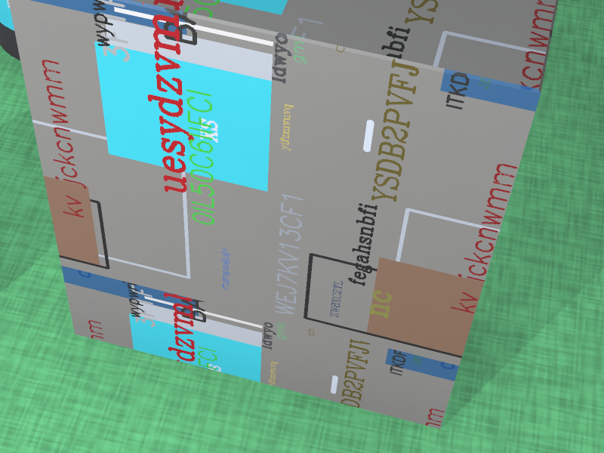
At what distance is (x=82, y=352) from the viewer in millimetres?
476

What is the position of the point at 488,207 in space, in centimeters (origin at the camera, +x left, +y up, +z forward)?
(-5.9, 0.6, 35.1)

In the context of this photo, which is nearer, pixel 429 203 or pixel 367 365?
pixel 429 203

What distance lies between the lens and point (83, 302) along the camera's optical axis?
0.459 m

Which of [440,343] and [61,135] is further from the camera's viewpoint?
[440,343]

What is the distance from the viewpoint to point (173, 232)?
406 mm

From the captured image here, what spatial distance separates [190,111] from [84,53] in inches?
1.47

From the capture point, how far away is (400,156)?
0.344m

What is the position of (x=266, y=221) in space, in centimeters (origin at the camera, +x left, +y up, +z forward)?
(1.2, 0.2, 38.6)

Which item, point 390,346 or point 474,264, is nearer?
point 474,264

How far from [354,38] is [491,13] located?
4.3cm

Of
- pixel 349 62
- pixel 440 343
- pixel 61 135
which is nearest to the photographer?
pixel 349 62

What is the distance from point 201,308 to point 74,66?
124 millimetres

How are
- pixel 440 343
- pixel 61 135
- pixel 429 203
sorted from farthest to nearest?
pixel 440 343
pixel 61 135
pixel 429 203

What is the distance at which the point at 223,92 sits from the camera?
344 mm

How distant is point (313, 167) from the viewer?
0.359 meters

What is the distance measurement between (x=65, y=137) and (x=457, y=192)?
135mm

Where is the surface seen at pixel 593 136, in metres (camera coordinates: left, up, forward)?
(-0.151, 0.047, 0.573)

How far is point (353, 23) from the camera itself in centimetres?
32.4

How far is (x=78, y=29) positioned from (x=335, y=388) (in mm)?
192

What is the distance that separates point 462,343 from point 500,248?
12.3 centimetres

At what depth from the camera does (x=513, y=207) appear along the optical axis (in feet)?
1.771

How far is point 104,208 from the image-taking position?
40.6 centimetres
